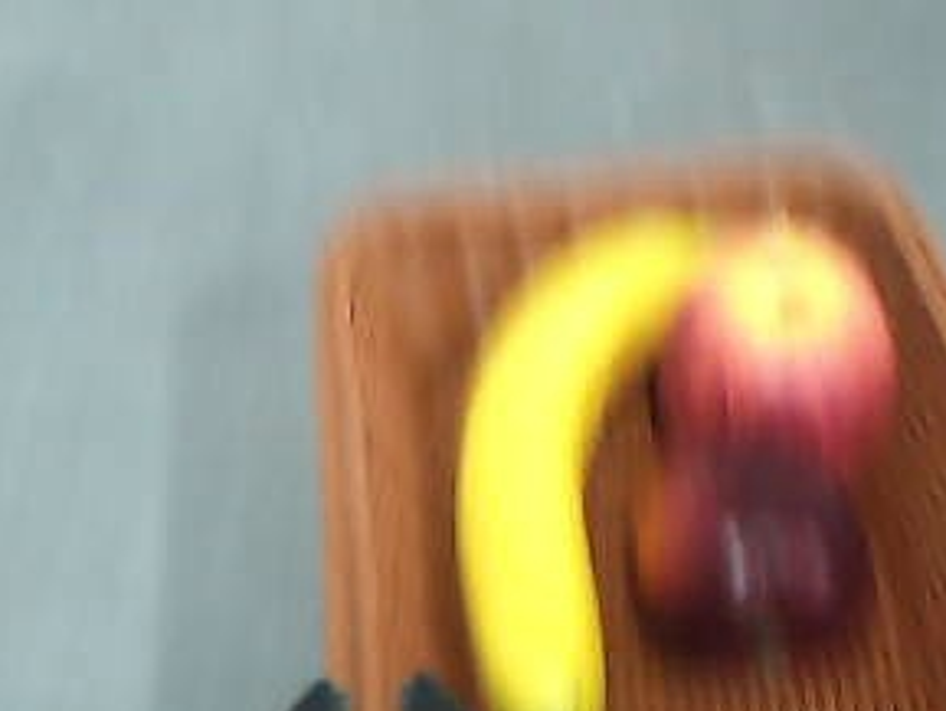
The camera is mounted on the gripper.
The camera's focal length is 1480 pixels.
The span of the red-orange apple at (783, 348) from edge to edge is 6.2cm.
